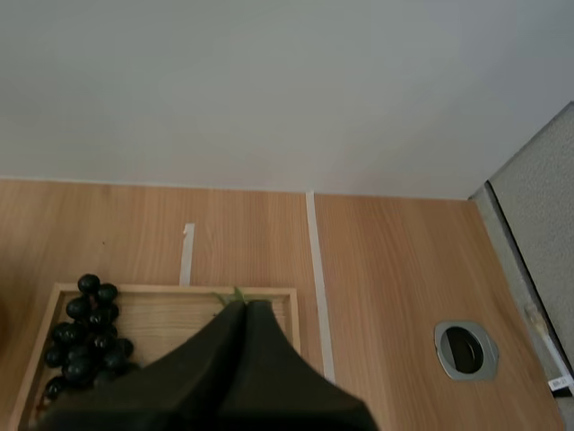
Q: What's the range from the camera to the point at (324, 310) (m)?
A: It's 0.423 m away.
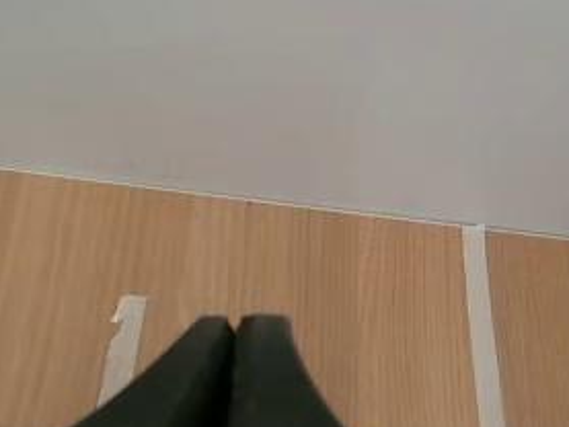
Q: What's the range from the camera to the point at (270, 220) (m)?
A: It's 0.401 m away.
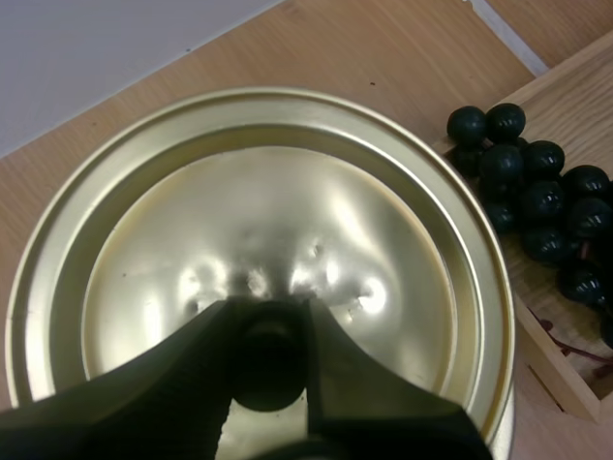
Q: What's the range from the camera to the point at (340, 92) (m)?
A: It's 0.245 m away.
